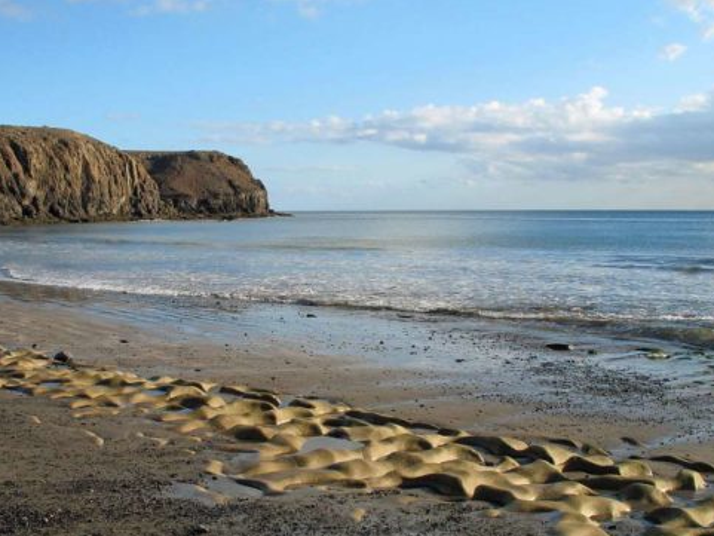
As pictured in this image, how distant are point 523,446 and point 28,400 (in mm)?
5155

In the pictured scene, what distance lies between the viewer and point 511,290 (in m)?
23.3

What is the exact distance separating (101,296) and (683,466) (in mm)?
17262

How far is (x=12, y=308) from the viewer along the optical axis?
58.1 feet

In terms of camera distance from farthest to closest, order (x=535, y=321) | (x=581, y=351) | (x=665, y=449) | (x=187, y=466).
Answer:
(x=535, y=321) > (x=581, y=351) > (x=665, y=449) > (x=187, y=466)

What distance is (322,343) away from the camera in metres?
13.3

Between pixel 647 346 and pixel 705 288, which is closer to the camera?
pixel 647 346

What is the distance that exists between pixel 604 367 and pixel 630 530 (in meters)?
6.98

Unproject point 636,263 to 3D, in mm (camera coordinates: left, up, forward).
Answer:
(-13276, 202, 37554)

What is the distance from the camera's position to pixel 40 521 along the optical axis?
4.65 m

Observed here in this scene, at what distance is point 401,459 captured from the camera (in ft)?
20.5

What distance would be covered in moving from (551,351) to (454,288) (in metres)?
10.8

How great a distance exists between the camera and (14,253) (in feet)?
134

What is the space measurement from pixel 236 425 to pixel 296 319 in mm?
9201

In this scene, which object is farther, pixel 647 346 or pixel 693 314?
pixel 693 314

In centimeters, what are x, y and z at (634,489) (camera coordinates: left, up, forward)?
(-198, -158, 562)

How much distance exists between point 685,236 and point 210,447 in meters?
79.6

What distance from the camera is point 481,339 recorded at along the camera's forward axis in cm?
1414

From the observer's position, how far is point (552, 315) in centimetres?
1745

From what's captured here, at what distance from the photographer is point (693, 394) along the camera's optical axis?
9860mm

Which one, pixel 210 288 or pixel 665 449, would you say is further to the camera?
pixel 210 288

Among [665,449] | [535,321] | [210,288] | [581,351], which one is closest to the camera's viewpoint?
[665,449]

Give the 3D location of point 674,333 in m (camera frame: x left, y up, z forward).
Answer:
(-5.90, -1.22, 14.68)
